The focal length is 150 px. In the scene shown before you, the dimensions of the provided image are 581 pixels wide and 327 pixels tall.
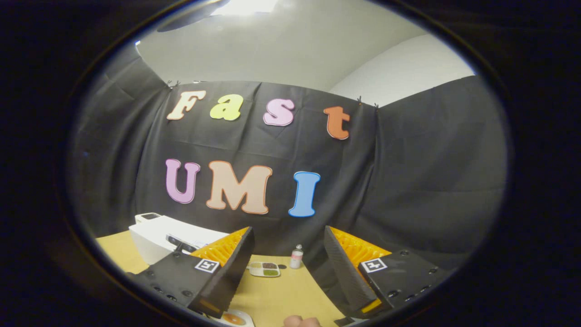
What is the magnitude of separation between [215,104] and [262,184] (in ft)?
2.155

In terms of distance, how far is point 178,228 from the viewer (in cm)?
44.1

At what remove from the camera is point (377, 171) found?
0.779 m

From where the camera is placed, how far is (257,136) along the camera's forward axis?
0.800 metres

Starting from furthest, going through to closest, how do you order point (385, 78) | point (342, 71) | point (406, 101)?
point (342, 71)
point (385, 78)
point (406, 101)

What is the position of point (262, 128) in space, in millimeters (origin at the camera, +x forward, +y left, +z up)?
(809, 167, 250)

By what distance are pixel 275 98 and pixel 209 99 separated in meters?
0.456

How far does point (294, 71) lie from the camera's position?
1645 mm

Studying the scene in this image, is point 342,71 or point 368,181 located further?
point 342,71

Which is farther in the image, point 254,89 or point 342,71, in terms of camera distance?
point 342,71

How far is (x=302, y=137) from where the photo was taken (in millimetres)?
831

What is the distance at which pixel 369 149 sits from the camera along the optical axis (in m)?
0.839

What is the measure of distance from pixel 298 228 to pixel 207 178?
0.622 metres

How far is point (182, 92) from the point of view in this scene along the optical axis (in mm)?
730

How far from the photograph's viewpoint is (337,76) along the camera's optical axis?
1.669 m

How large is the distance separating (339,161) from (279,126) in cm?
42.7

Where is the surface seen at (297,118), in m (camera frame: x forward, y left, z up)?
(0.841, -0.036, 0.334)

